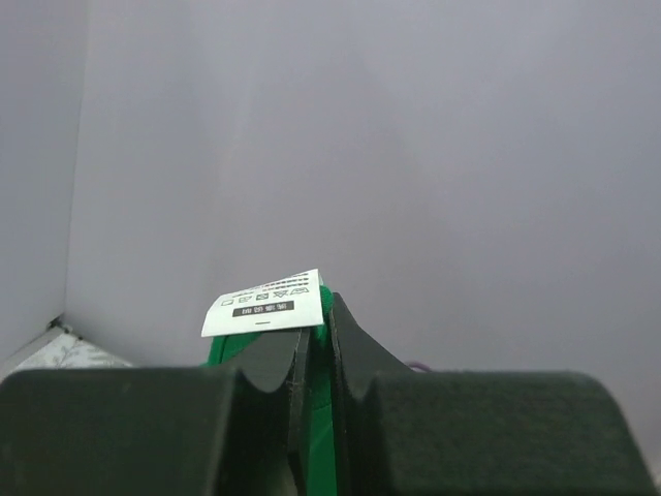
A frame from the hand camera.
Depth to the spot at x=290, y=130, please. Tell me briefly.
Roughly 54.5 cm.
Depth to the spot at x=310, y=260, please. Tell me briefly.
Roughly 60.9 cm.
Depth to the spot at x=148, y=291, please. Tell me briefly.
Roughly 70.1 cm.
